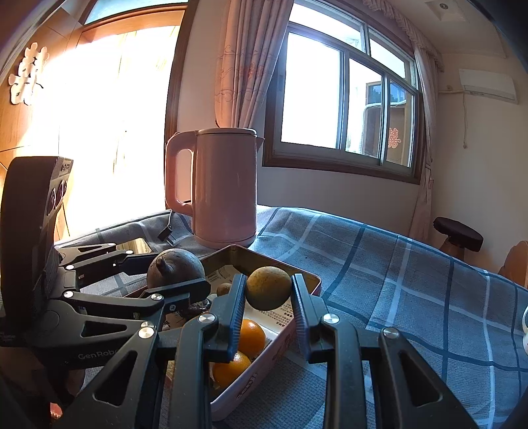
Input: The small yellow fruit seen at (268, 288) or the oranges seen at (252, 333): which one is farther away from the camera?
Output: I'd go with the oranges.
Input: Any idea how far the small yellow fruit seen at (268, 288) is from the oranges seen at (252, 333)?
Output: Estimated: 98 mm.
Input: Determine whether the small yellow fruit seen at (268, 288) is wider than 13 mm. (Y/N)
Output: Y
